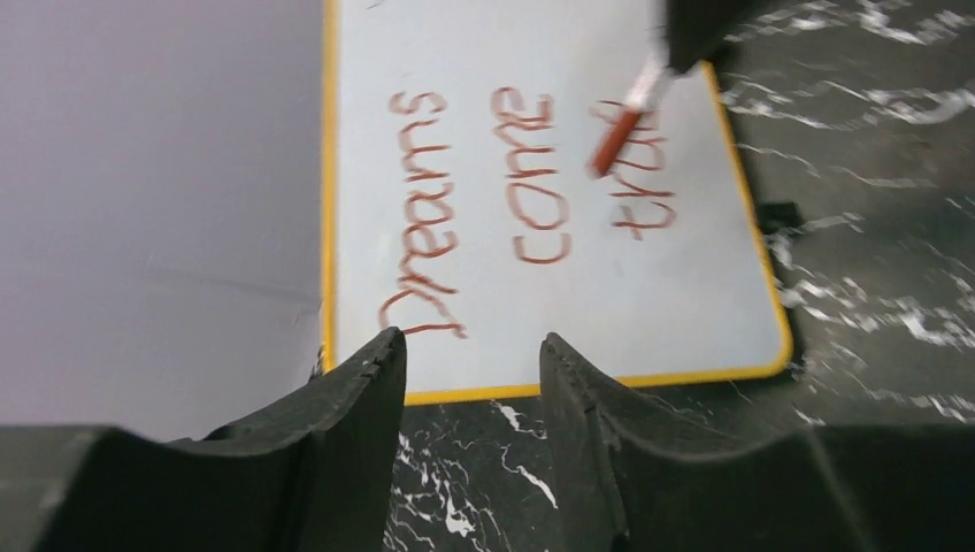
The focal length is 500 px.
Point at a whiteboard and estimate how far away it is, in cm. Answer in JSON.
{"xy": [499, 250], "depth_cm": 29.0}
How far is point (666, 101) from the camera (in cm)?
35.2
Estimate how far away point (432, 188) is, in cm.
29.6
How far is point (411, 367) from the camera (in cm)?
25.8
